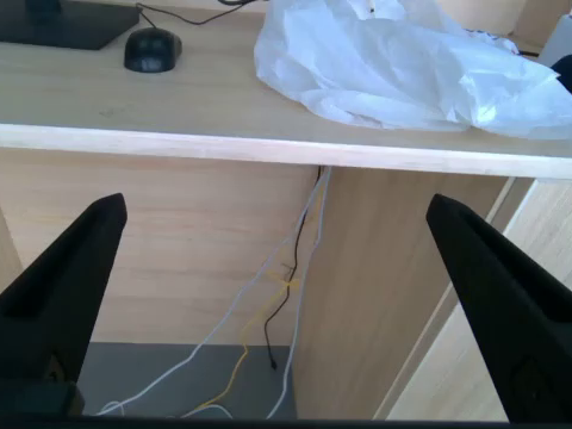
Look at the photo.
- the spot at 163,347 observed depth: 115.7 centimeters.
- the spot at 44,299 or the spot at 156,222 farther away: The spot at 156,222.
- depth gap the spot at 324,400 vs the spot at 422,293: 36.5 centimeters.
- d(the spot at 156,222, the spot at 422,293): 64.2 centimeters.
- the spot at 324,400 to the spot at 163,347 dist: 55.3 centimeters.
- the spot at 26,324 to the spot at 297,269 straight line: 95.0 centimeters.
